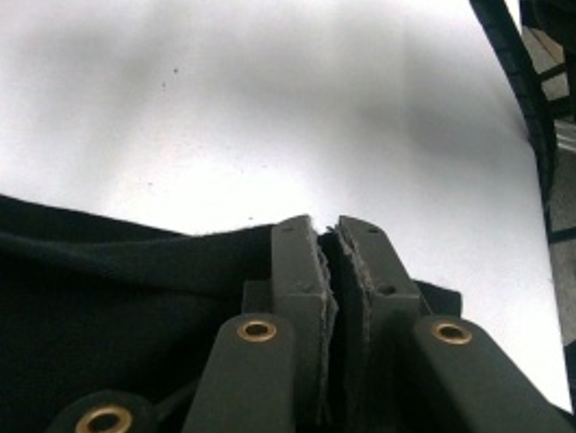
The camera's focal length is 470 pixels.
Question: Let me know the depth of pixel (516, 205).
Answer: 19.8 centimeters

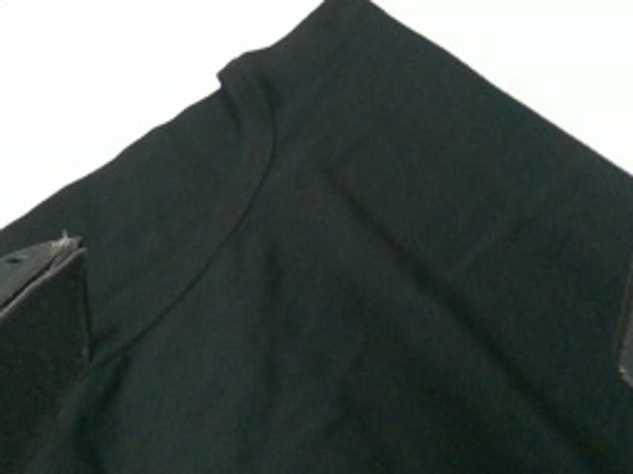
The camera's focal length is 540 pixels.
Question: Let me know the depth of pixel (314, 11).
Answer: 32.3 centimeters

